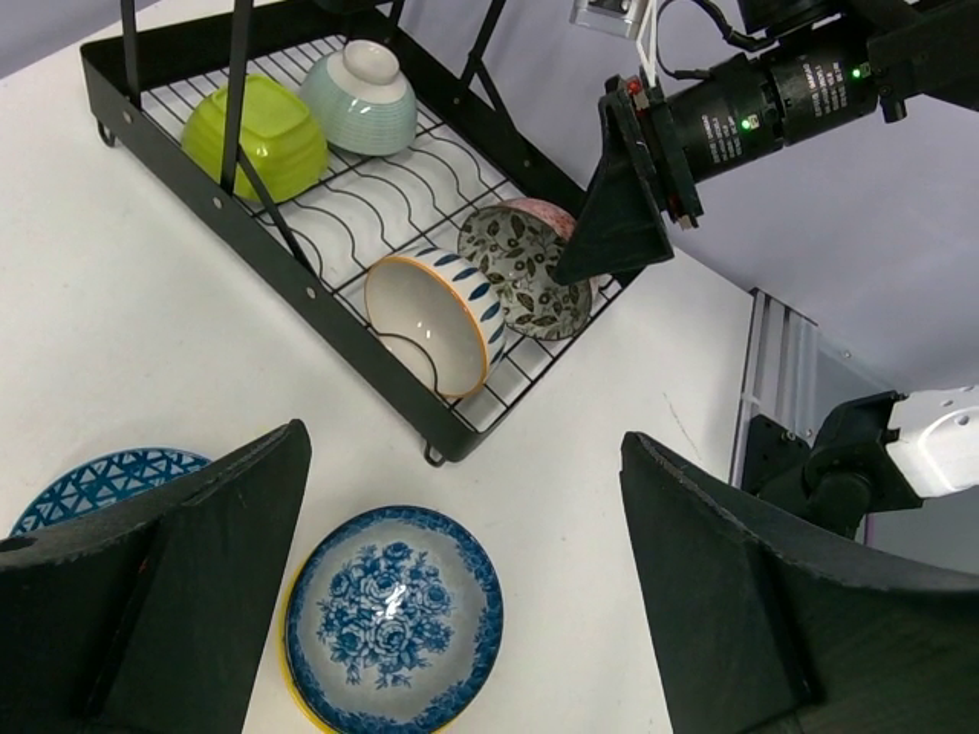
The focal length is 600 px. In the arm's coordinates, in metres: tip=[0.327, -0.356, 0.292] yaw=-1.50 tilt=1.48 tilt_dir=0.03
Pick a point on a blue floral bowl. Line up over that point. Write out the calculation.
Blue floral bowl: pixel (393, 620)
Going straight down, the gripper lands at: (324, 623)
Offset right in the picture ~ 0.042 m
Offset up in the picture ~ 0.007 m
Picture right, in the arm's axes = (cos(yaw), sin(yaw)) = (cos(-1.50), sin(-1.50)) = (0.071, -0.997)
Picture up, in the arm's axes = (-sin(yaw), cos(yaw)) = (0.997, 0.071)
Move = offset right * picture right + offset up * picture up = 0.042 * (0.071, -0.997) + 0.007 * (0.997, 0.071) = (0.010, -0.041) m
New position = tip + move = (0.327, -0.356) + (0.010, -0.041) = (0.337, -0.397) m
Distance to move = sqrt(0.010**2 + (-0.041)**2) = 0.042 m
Lined up to begin with (within 0.02 m)? 0.042 >= 0.02, so no
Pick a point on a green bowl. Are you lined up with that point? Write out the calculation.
Green bowl: pixel (257, 136)
Going straight down, the gripper lands at: (324, 623)
Offset right in the picture ~ -0.109 m
Offset up in the picture ~ 0.324 m
Picture right, in the arm's axes = (cos(yaw), sin(yaw)) = (cos(-1.50), sin(-1.50)) = (0.071, -0.997)
Picture up, in the arm's axes = (-sin(yaw), cos(yaw)) = (0.997, 0.071)
Move = offset right * picture right + offset up * picture up = -0.109 * (0.071, -0.997) + 0.324 * (0.997, 0.071) = (0.315, 0.132) m
New position = tip + move = (0.327, -0.356) + (0.315, 0.132) = (0.642, -0.224) m
Distance to move = sqrt(0.315**2 + 0.132**2) = 0.342 m
Lined up (within 0.02 m)? 0.342 >= 0.02, so no
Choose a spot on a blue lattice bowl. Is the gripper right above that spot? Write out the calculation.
Blue lattice bowl: pixel (109, 477)
Going straight down, the gripper lands at: (324, 623)
Offset right in the picture ~ -0.126 m
Offset up in the picture ~ 0.058 m
Picture right, in the arm's axes = (cos(yaw), sin(yaw)) = (cos(-1.50), sin(-1.50)) = (0.071, -0.997)
Picture up, in the arm's axes = (-sin(yaw), cos(yaw)) = (0.997, 0.071)
Move = offset right * picture right + offset up * picture up = -0.126 * (0.071, -0.997) + 0.058 * (0.997, 0.071) = (0.049, 0.130) m
New position = tip + move = (0.327, -0.356) + (0.049, 0.130) = (0.376, -0.226) m
Distance to move = sqrt(0.049**2 + 0.130**2) = 0.139 m
Lined up (within 0.02 m)? 0.139 >= 0.02, so no
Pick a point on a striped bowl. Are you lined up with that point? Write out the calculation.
Striped bowl: pixel (438, 318)
Going straight down, the gripper lands at: (324, 623)
Offset right in the picture ~ 0.044 m
Offset up in the picture ~ 0.205 m
Picture right, in the arm's axes = (cos(yaw), sin(yaw)) = (cos(-1.50), sin(-1.50)) = (0.071, -0.997)
Picture up, in the arm's axes = (-sin(yaw), cos(yaw)) = (0.997, 0.071)
Move = offset right * picture right + offset up * picture up = 0.044 * (0.071, -0.997) + 0.205 * (0.997, 0.071) = (0.208, -0.029) m
New position = tip + move = (0.327, -0.356) + (0.208, -0.029) = (0.535, -0.385) m
Distance to move = sqrt(0.208**2 + (-0.029)**2) = 0.210 m
Lined up (within 0.02 m)? 0.210 >= 0.02, so no
